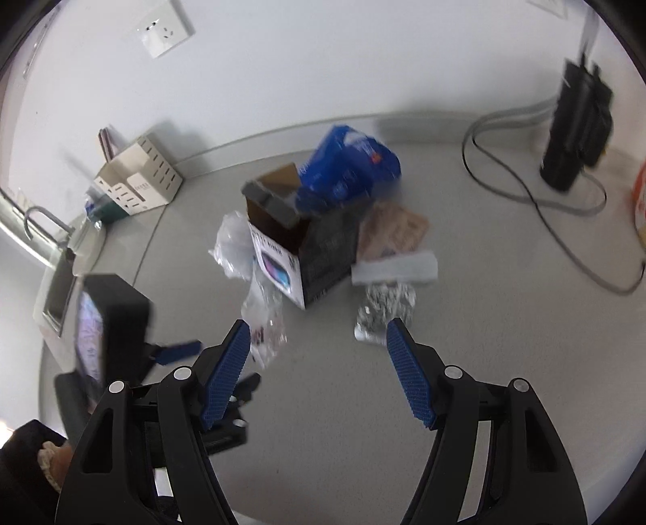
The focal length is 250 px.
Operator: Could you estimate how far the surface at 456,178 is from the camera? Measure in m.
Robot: 0.295
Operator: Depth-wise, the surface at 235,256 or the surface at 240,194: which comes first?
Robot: surface at 235,256
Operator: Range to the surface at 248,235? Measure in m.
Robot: 0.308
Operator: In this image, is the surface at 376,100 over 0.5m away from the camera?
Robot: no
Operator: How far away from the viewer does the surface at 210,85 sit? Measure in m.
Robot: 0.295
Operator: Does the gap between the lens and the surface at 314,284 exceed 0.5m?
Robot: no
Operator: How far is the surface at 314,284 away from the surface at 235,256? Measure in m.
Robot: 0.126
